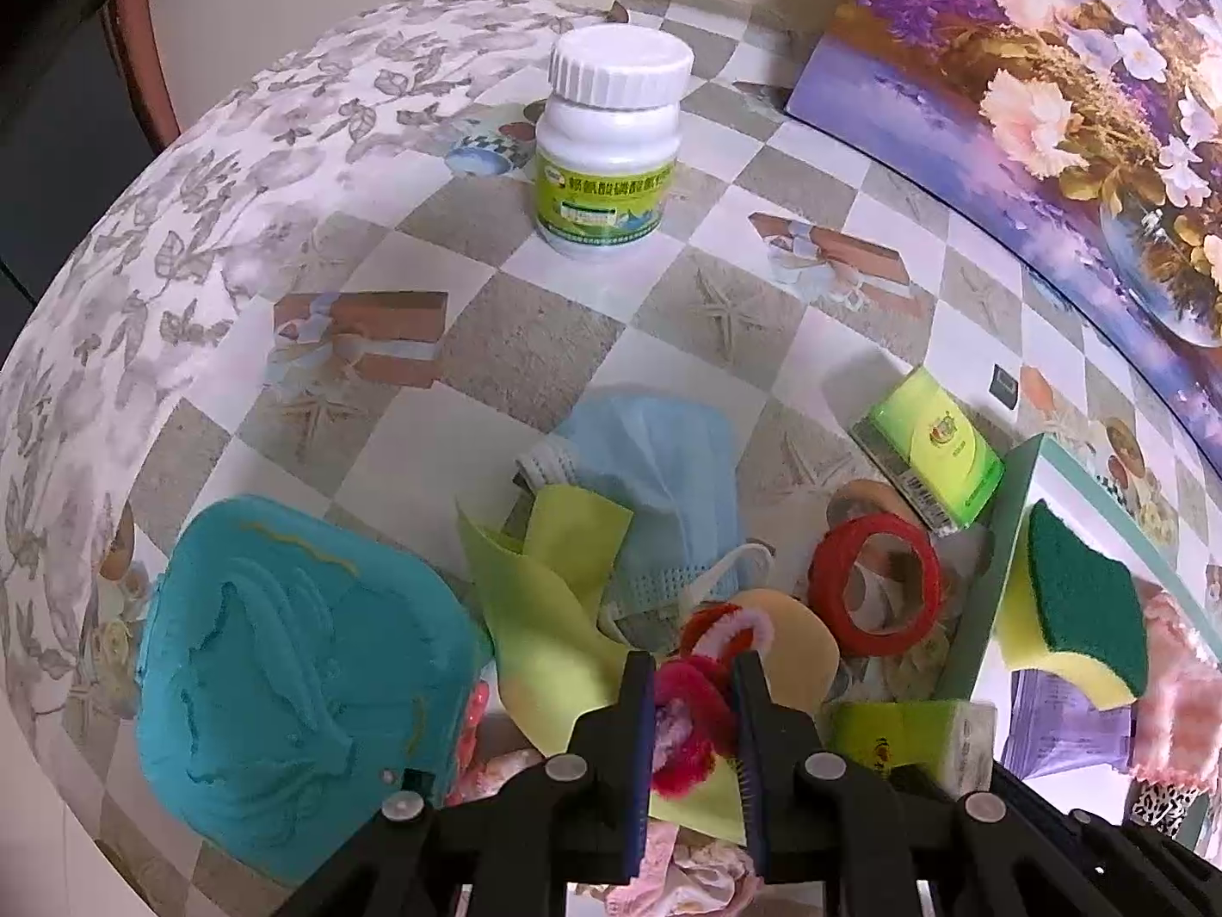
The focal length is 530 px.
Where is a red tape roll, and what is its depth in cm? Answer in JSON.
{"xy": [839, 548], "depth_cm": 19.0}
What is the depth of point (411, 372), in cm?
18.6
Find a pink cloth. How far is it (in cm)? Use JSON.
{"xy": [695, 882], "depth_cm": 14.4}
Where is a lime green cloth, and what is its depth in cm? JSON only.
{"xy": [542, 587], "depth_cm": 13.6}
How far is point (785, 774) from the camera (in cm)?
7.9
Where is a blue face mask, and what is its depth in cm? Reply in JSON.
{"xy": [657, 455], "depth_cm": 17.9}
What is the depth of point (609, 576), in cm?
17.5
